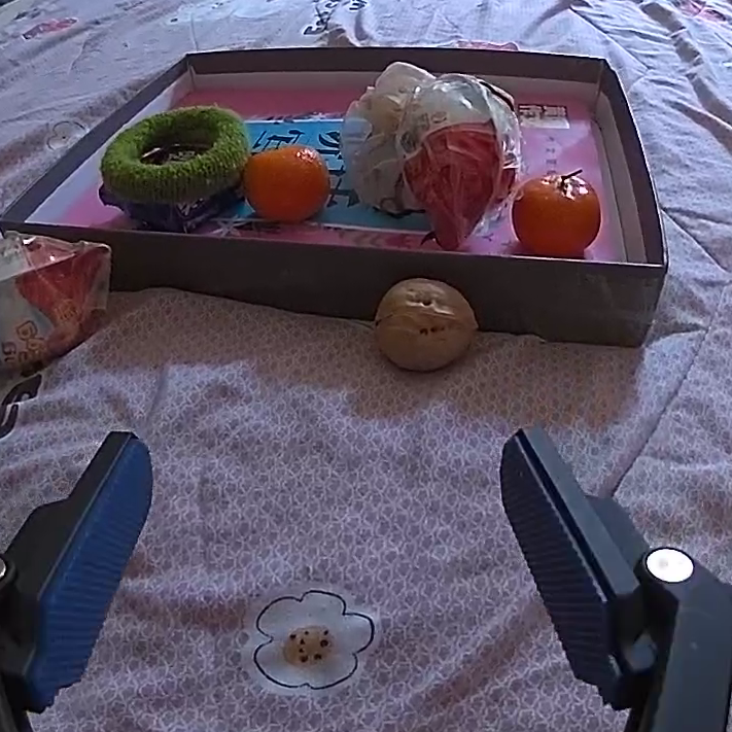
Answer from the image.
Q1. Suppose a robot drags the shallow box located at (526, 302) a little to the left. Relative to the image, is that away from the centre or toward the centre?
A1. toward the centre

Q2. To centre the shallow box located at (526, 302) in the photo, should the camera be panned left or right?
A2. right

